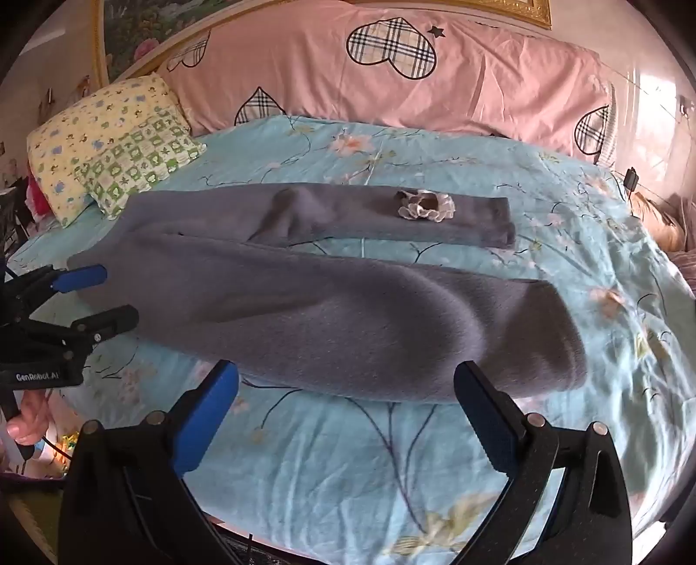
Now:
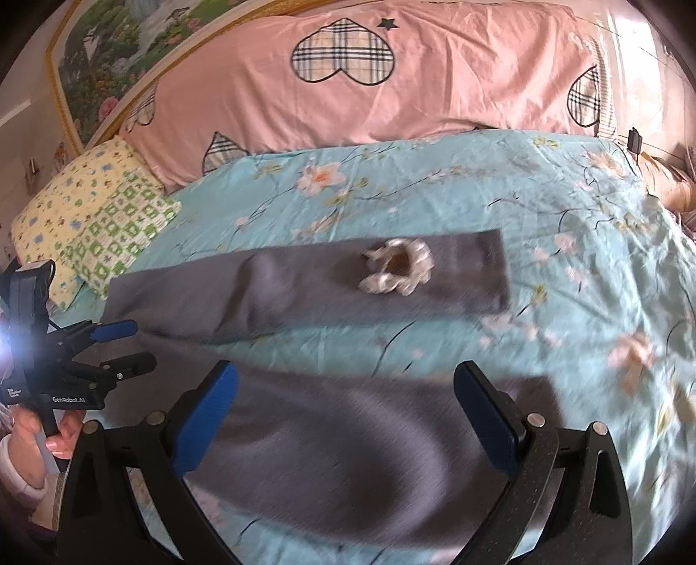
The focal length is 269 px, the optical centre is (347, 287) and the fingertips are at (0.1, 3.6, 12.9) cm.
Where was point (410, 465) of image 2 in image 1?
[455, 319]
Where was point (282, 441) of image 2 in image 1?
[328, 311]
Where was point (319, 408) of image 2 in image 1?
[368, 281]
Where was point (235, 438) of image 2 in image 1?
[274, 313]
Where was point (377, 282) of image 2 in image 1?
[415, 208]
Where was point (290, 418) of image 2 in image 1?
[336, 294]
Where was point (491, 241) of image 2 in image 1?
[500, 205]
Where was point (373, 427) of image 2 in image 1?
[421, 290]
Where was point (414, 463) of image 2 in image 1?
[458, 318]
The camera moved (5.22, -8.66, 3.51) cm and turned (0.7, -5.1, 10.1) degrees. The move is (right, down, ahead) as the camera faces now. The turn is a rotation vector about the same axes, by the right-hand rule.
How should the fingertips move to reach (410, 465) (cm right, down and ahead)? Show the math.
Match in image 1: (455, 319)
Lens distortion: too large to triangulate
Depth: about 11.9 cm
Right of the camera: about 3.4 cm
Down from the camera: about 9.6 cm
Offset = (right, down, depth) - fingertips = (3.4, 9.6, 11.9) - (0.1, 3.6, 12.9) = (3.3, 6.0, -1.0) cm
If I closed now, would that point be between the fingertips? no
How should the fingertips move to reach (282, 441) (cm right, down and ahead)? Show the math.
Match in image 1: (328, 311)
Lens distortion: too large to triangulate
Depth: about 15.8 cm
Right of the camera: about -4.4 cm
Down from the camera: about 10.5 cm
Offset = (right, down, depth) - fingertips = (-4.4, 10.5, 15.8) - (0.1, 3.6, 12.9) = (-4.5, 6.9, 2.9) cm
If I closed now, would that point be between the fingertips? no
